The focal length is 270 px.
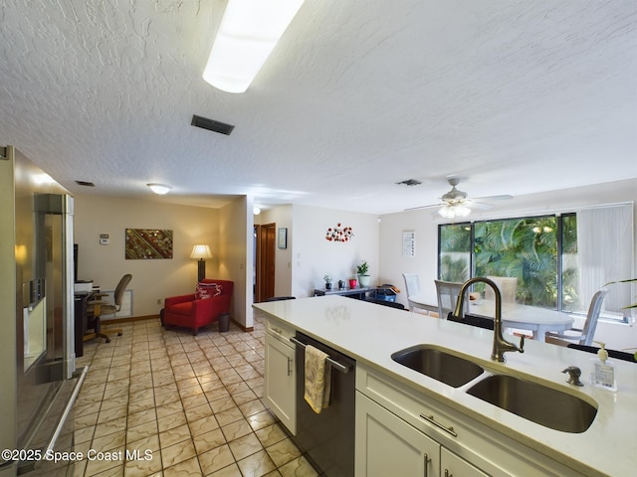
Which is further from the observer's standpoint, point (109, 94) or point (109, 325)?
point (109, 325)

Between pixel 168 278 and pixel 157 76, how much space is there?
16.0ft

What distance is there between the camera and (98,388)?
2641 millimetres

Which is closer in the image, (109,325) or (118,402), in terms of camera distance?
(118,402)

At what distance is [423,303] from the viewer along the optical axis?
3826 mm

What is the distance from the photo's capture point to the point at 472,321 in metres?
2.15

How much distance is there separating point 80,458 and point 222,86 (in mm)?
2516

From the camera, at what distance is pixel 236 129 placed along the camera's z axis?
204cm

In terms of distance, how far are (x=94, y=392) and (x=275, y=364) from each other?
196cm

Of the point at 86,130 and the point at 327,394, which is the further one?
the point at 86,130

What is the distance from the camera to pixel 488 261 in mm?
4914

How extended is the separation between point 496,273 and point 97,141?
588 centimetres

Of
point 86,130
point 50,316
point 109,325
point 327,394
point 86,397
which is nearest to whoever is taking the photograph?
point 50,316

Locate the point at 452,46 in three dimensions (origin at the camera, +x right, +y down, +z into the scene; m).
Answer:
(0.60, -0.86, 1.19)

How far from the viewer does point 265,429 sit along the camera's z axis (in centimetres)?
207

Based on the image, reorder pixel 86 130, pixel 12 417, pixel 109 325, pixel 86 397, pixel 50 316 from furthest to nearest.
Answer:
pixel 109 325 → pixel 86 397 → pixel 86 130 → pixel 50 316 → pixel 12 417

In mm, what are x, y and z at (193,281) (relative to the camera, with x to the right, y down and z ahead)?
(-2671, 926, 5684)

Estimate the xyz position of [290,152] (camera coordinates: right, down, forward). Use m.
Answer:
(-0.27, -0.82, 2.53)

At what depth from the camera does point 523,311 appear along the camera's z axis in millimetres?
3223

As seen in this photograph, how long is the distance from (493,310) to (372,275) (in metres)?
3.44

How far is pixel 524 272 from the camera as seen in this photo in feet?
14.7

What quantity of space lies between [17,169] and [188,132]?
4.56 ft

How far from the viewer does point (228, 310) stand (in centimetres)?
477
